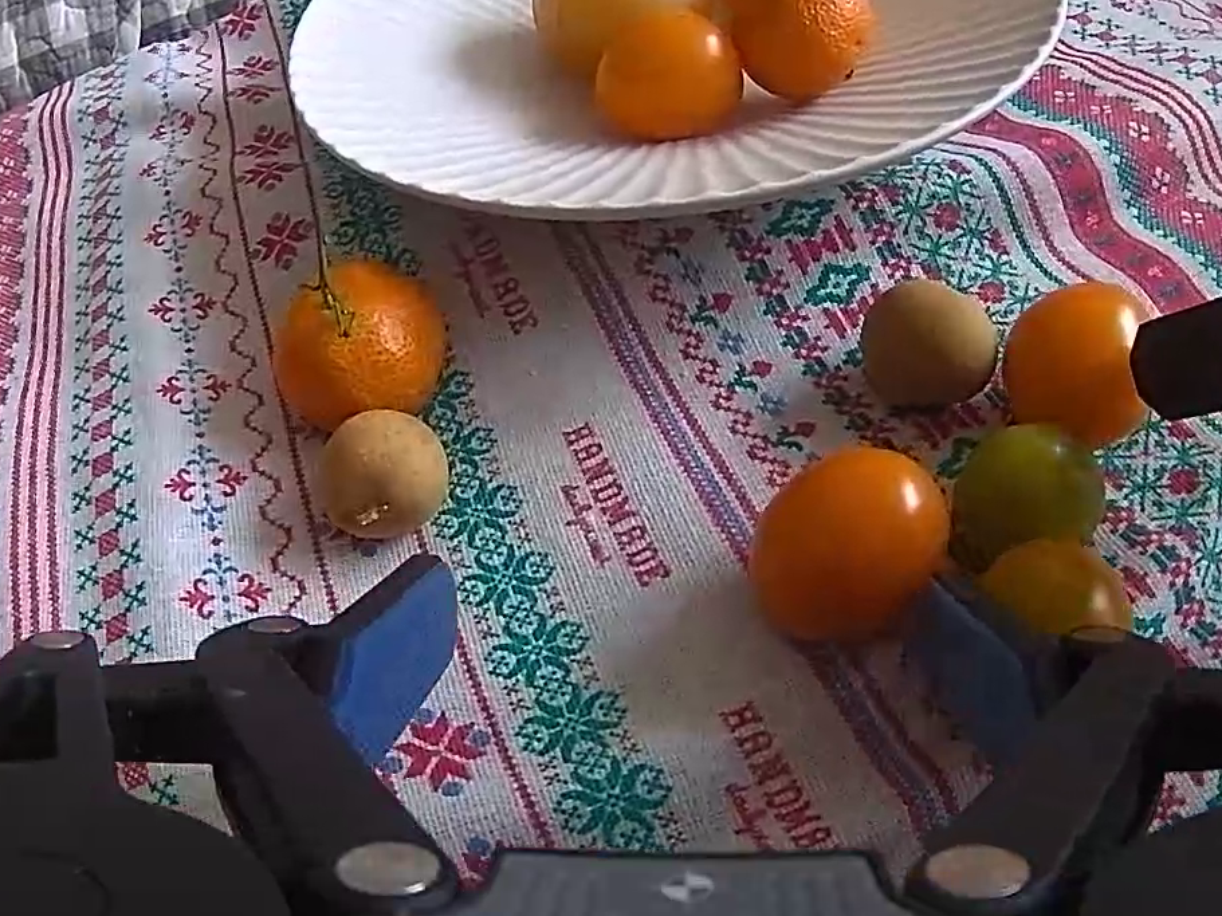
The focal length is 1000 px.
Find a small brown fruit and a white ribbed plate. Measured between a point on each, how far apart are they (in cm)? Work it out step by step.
Small brown fruit: at (927, 335), depth ≈ 19.3 cm
White ribbed plate: at (428, 82), depth ≈ 26.3 cm
Offset across the image ≈ 13.8 cm
Depth offset = 26.3 - 19.3 = 7.0 cm
Distance = √(offset across the image² + depth offset²) = √(13.8² + 7.0²) = 15.5 cm
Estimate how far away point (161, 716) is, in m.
0.08
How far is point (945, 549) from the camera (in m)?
0.17
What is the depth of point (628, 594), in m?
0.18
